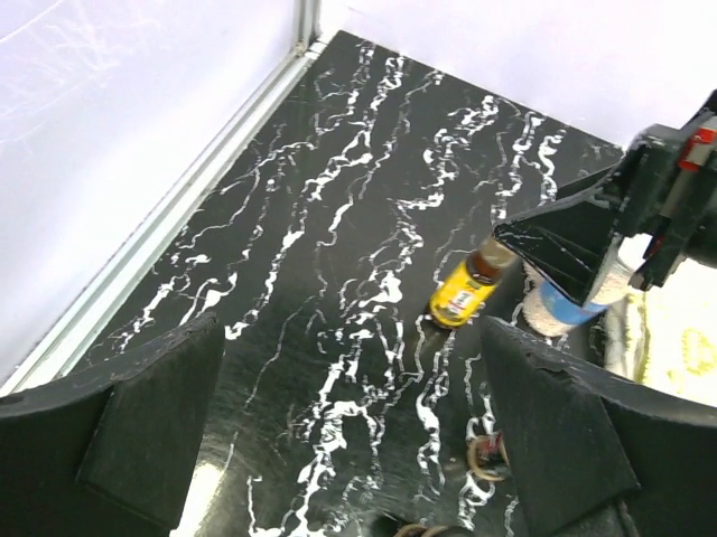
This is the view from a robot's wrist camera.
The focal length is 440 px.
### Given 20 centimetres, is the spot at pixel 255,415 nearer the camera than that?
no

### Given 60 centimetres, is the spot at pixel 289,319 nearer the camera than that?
yes

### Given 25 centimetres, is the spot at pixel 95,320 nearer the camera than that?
no

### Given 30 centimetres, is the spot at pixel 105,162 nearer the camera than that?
no

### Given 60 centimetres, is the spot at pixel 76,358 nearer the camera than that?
yes

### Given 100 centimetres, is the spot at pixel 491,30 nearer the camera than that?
yes

